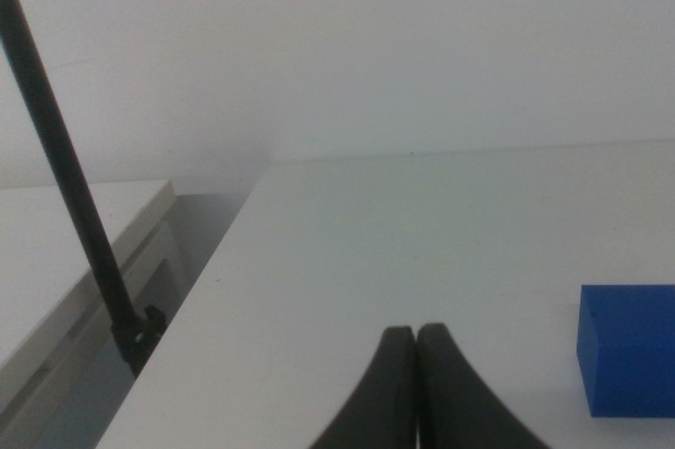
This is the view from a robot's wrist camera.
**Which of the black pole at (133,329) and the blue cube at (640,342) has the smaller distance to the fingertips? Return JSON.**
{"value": "blue cube"}

